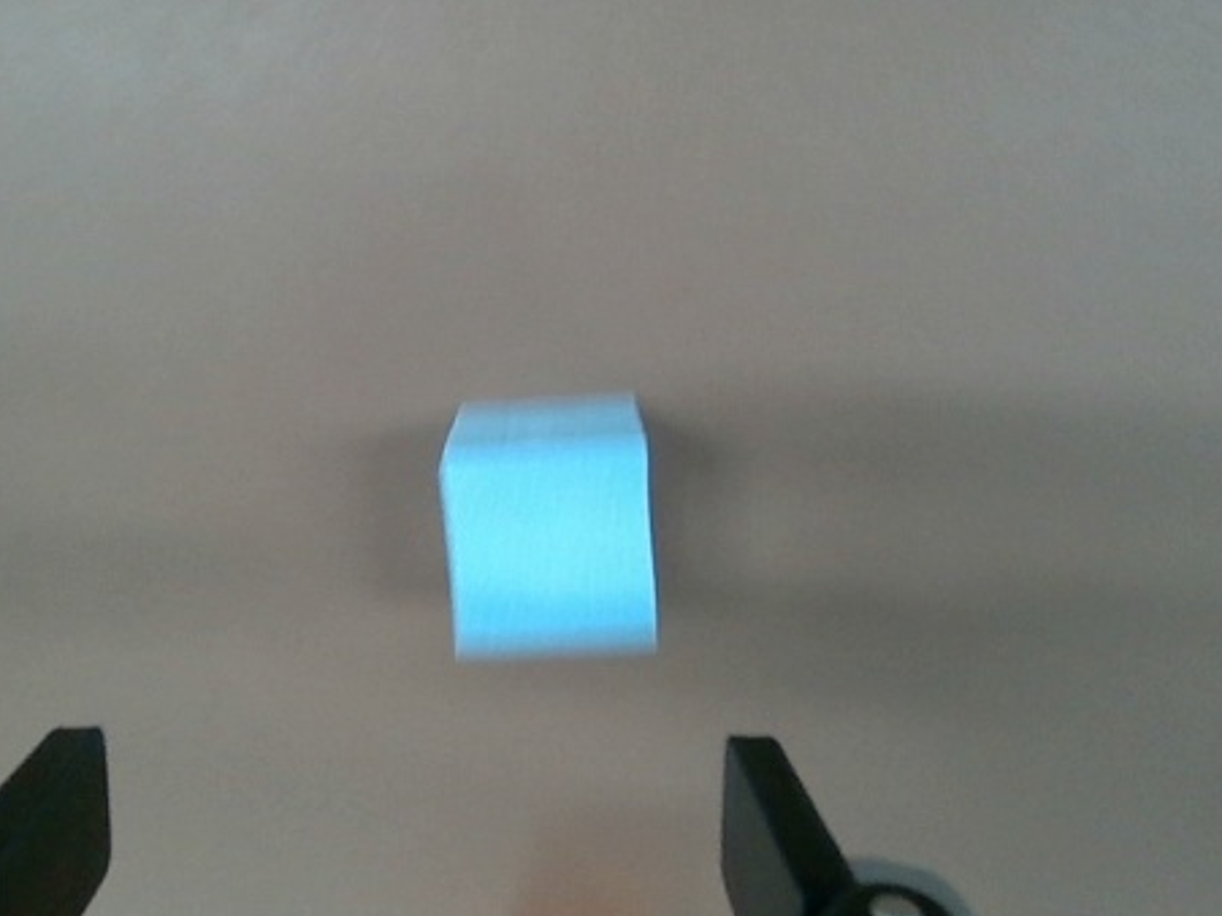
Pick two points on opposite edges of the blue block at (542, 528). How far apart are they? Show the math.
True size ≈ 5.9 cm
Opposite edges: (445, 534), (650, 523)
Apparent size = √((650 - 445)² + (534 - 523)²) = 205 px
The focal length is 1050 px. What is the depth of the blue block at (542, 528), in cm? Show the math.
Distance = focal length · true size / apparent size = 1050 · 5.9 / 205 = 30.2 cm
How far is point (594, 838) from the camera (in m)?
0.381
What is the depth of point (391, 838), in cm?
38.6
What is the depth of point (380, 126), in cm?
34.2
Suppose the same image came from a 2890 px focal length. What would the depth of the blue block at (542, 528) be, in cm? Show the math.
Distance = focal length · true size / apparent size = 2890 · 5.9 / 205 = 83.2 cm
